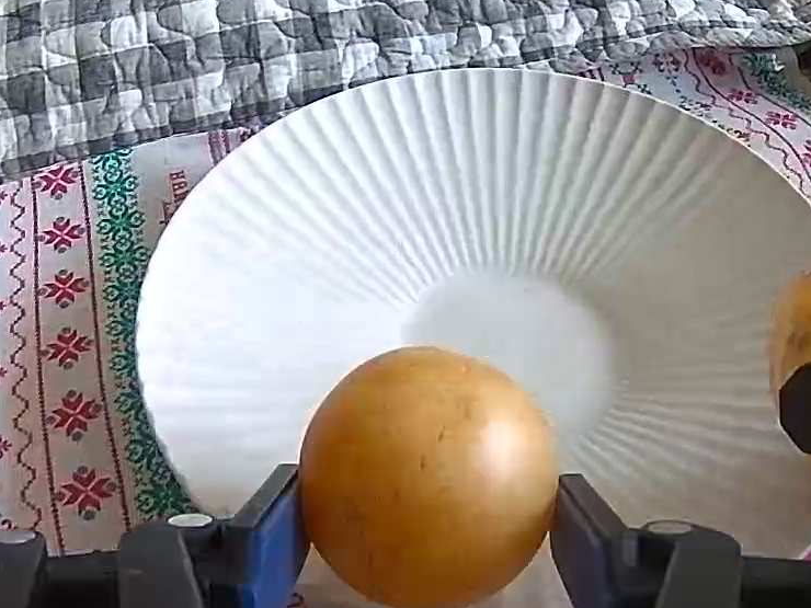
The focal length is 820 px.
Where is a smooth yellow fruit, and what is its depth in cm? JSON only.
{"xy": [426, 451], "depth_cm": 12.8}
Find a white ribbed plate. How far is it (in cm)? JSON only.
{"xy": [560, 229], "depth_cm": 27.8}
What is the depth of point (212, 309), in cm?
22.8
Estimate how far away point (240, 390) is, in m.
0.215
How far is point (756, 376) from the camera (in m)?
0.227
